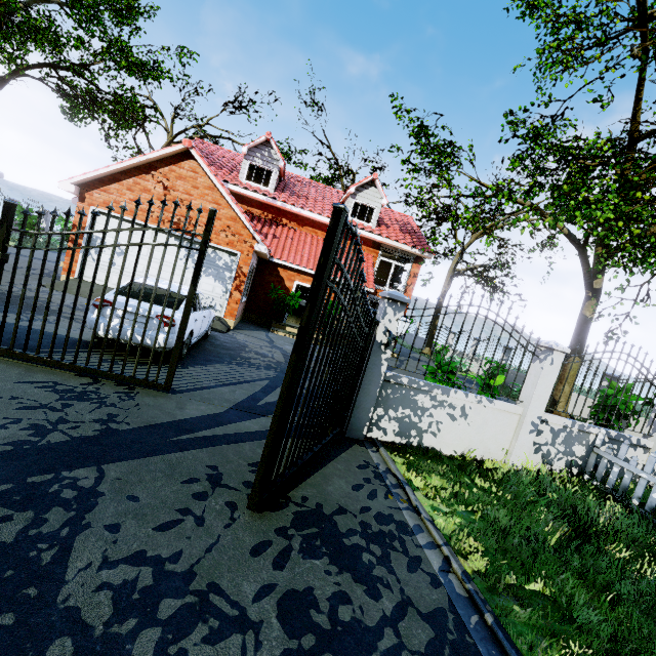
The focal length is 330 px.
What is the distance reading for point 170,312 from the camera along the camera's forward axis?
643 cm

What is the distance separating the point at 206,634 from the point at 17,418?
311 centimetres

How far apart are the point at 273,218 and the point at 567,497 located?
16.8m

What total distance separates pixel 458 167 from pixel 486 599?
16972 mm

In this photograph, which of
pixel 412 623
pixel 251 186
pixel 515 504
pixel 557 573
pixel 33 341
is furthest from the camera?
pixel 251 186

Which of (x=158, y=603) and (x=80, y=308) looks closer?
(x=158, y=603)

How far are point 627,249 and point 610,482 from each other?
25.0 feet

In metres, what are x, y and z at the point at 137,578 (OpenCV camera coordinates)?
(-1.28, 1.69, 2.21)

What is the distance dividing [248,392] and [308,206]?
1410cm

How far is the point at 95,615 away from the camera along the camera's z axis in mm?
1924

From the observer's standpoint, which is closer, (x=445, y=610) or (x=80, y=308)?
(x=445, y=610)

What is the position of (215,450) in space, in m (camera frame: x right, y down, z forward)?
(-1.37, 1.50, 4.02)

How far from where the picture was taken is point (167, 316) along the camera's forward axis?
620cm

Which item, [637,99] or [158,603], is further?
[637,99]

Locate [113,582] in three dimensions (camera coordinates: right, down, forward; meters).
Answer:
(-1.40, 1.66, 2.13)

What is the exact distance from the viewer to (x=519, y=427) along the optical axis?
20.6 ft

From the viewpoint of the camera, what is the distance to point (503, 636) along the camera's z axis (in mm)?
2578

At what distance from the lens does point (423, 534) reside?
3.64 metres

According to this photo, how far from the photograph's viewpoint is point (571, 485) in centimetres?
600

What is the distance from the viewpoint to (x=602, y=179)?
28.5 feet

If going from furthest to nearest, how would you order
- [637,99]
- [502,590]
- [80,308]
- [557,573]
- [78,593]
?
[637,99], [80,308], [557,573], [502,590], [78,593]

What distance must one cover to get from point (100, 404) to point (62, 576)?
2.62 metres

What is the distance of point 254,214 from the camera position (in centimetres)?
1780
